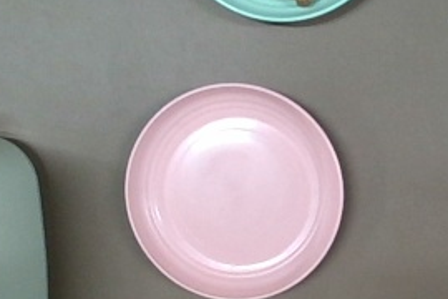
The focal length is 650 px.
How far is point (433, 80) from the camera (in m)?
0.57
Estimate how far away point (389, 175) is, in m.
0.59
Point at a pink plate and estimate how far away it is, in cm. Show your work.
Position in the image: (233, 183)
Edges: (126, 191), (342, 191)
Size in pixels = 342 - 126 = 216 px
Actual size: about 19.8 cm
Distance from the camera = focal length * actual size / size in pixels = 650 * 19.8 / 216 = 59.6 cm
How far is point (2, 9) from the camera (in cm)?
58.2
